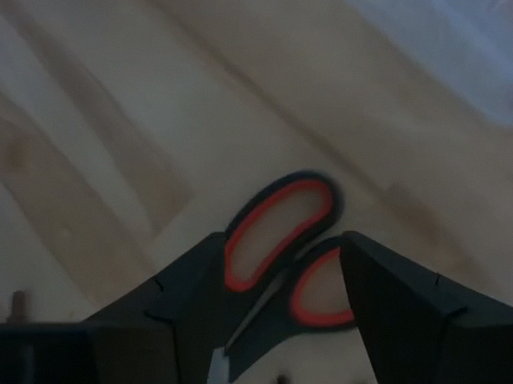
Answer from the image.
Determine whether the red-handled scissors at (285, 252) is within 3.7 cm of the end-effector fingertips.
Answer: no
